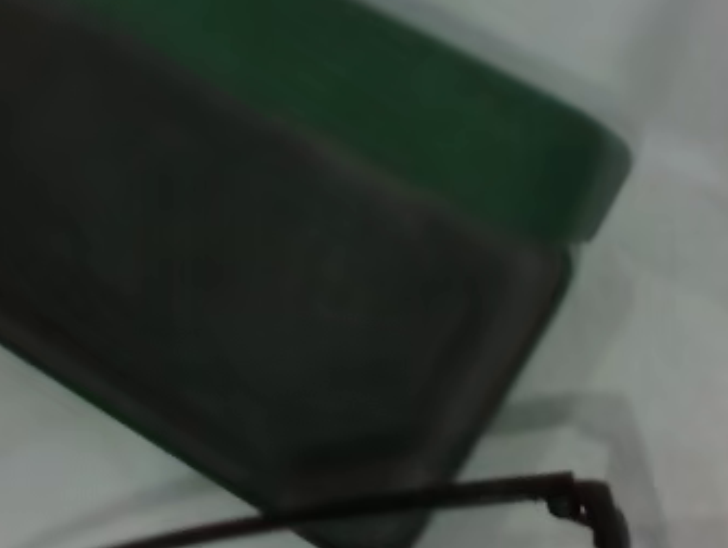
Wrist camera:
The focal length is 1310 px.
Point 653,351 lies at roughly 0.241 metres from the camera.
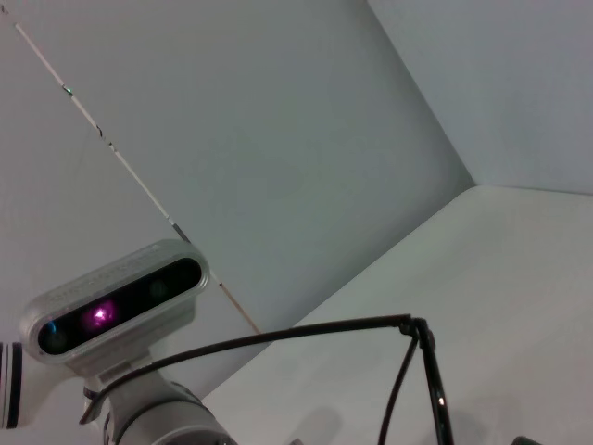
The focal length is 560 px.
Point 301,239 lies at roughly 0.748 metres from the camera.
